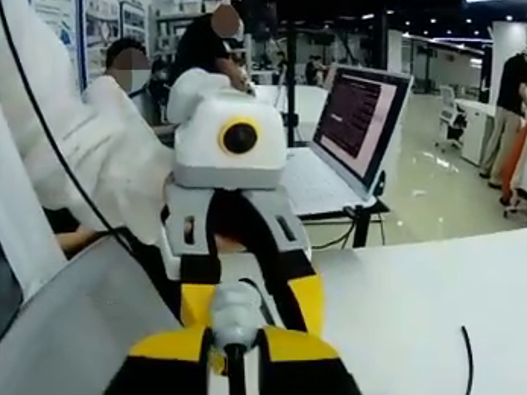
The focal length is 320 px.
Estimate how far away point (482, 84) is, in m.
4.256
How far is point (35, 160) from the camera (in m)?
0.287
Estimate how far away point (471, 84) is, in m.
4.365
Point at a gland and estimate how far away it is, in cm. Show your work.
Location: (234, 310)
Endpoints: (211, 320), (261, 311)
Span in pixels = √((261 − 211)² + (320 − 311)²) = 51 px
Real span ≈ 2.0 cm
Depth = focal length × real span ÷ span in pixels = 320 × 2.0 ÷ 51 = 12.5 cm
